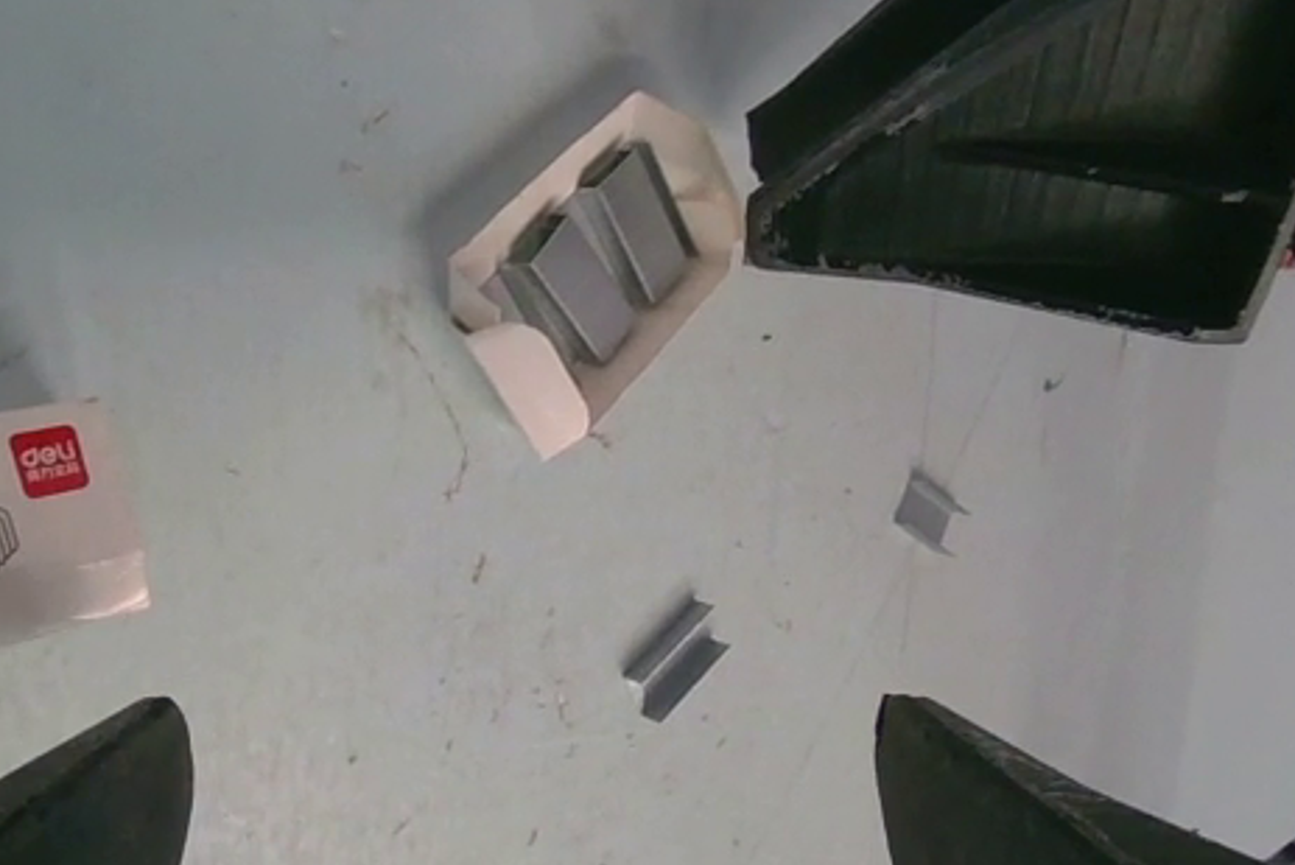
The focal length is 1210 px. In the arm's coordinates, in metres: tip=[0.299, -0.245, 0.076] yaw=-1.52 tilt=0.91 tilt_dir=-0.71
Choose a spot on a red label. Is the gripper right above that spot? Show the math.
Red label: at (46, 449)
Where the gripper would land: (259, 604)
Gap right in the image ≈ -0.037 m
Gap up in the image ≈ 0.032 m
Image right, in the arm's axes = (cos(yaw), sin(yaw)) = (cos(-1.52), sin(-1.52)) = (0.051, -0.999)
Image up, in the arm's axes = (-sin(yaw), cos(yaw)) = (0.999, 0.051)
Move = gap right × image right + gap up × image up = -0.037 × (0.051, -0.999) + 0.032 × (0.999, 0.051) = (0.030, 0.039) m
Goal = tip + move = (0.299, -0.245) + (0.030, 0.039) = (0.329, -0.206) m
Distance to move = √(0.030² + 0.039²) = 0.049 m
Lined up (within 0.02 m)? 0.049 ≥ 0.02, so no
